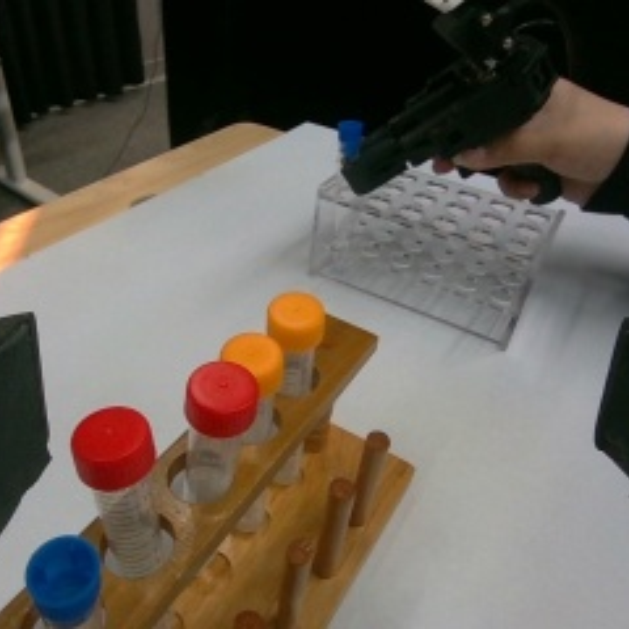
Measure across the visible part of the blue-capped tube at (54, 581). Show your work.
Real span ~ 1.8 cm
Endpoints: (27, 581), (100, 581)
Apparent span = 100 - 27 = 73 px
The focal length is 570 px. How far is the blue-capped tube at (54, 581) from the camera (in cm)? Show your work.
Depth = focal length * real span / apparent span = 570 * 1.8 / 73 = 14.1 cm
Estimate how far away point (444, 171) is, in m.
0.38
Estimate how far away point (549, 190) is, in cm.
38.7
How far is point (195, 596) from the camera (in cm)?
23.1
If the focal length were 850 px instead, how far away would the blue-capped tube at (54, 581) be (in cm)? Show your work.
Depth = focal length * real span / apparent span = 850 * 1.8 / 73 = 21.0 cm
